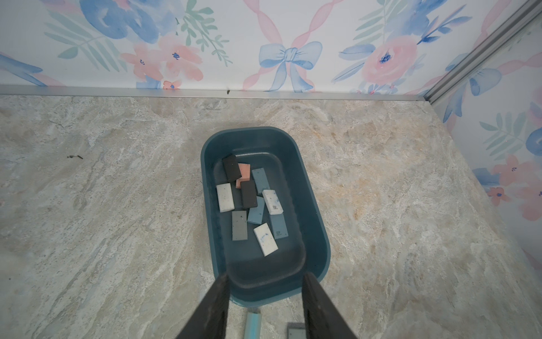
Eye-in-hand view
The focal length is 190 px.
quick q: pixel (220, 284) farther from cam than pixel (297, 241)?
no
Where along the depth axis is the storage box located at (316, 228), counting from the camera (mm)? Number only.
297
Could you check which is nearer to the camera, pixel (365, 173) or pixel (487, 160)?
pixel (365, 173)
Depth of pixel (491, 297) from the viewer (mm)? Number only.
358
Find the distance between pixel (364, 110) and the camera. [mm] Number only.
508
